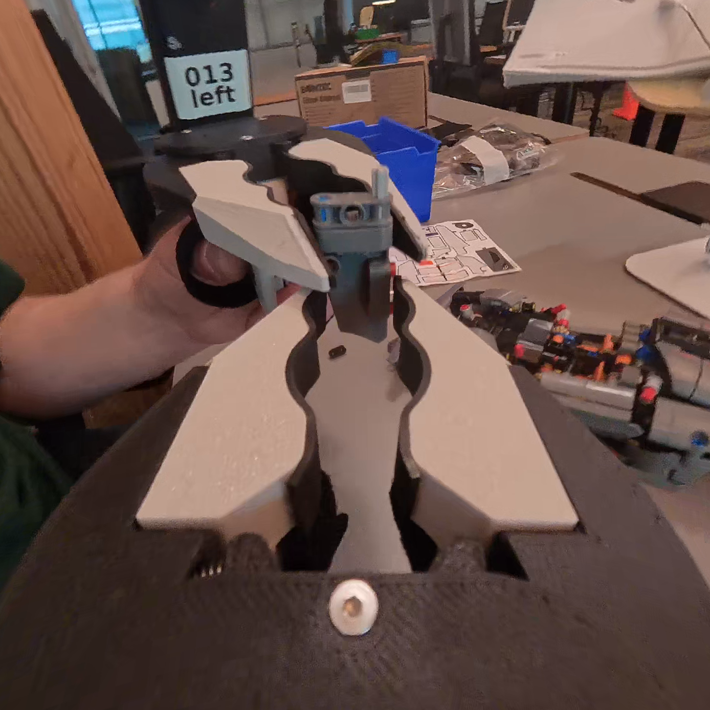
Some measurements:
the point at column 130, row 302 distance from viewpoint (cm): 26.5
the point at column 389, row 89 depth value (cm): 83.8
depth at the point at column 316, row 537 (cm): 23.8
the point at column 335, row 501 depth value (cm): 25.8
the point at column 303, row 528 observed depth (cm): 23.6
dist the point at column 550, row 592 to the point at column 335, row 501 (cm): 21.2
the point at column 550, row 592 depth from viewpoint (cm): 5.7
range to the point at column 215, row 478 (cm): 7.1
